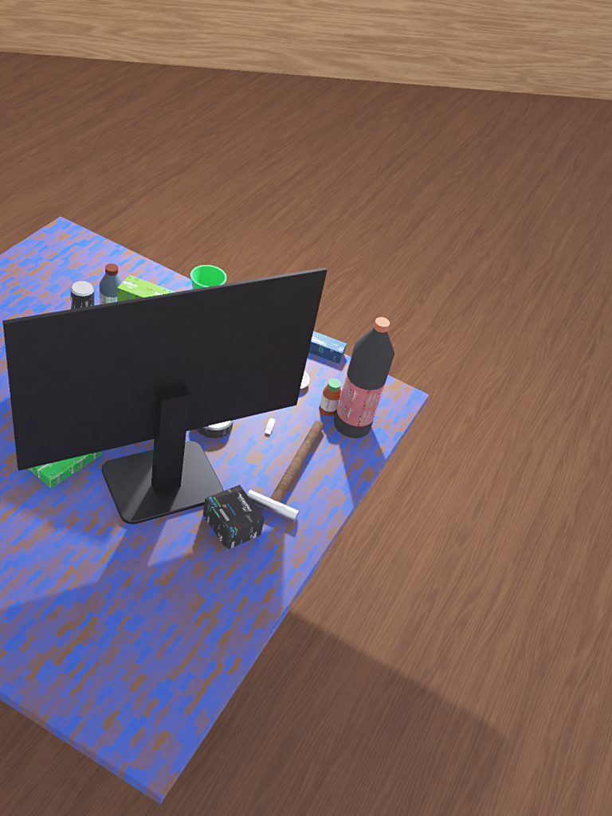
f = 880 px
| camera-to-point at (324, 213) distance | 390 cm. |
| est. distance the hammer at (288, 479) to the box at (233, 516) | 18 cm. |
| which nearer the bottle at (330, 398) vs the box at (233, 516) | The box. |
